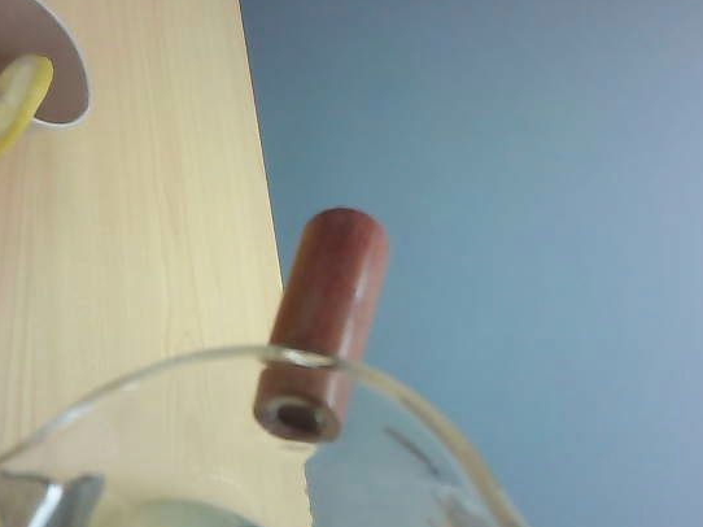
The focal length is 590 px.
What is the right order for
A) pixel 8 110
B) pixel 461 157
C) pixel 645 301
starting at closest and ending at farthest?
1. pixel 8 110
2. pixel 645 301
3. pixel 461 157

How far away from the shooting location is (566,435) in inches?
28.31

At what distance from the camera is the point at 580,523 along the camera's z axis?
711mm

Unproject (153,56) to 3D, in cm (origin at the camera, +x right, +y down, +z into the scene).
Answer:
(-18.9, -19.8, 56.5)

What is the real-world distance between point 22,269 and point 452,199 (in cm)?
52.8

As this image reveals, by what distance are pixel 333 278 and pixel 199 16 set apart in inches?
26.28

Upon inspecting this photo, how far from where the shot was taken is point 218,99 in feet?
2.189

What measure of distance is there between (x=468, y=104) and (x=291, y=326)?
2.335 ft

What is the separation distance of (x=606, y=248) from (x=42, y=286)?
60.6cm

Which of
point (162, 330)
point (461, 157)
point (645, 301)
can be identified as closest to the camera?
point (162, 330)

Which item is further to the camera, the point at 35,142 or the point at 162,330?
the point at 162,330

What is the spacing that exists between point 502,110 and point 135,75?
43.9cm

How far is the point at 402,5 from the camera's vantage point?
0.776 m

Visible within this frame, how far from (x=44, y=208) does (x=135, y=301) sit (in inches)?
3.72

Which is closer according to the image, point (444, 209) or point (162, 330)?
point (162, 330)

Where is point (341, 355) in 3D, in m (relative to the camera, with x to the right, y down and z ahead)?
(-0.002, 0.014, 0.091)

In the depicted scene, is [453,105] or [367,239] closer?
[367,239]

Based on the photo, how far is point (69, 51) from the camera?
1.044 ft

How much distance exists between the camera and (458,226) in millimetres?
759

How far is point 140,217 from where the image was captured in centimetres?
47.8

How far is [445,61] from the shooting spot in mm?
762

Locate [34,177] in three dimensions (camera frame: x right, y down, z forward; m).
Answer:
(-0.209, -0.057, 0.387)

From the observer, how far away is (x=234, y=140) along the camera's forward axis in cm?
67.3
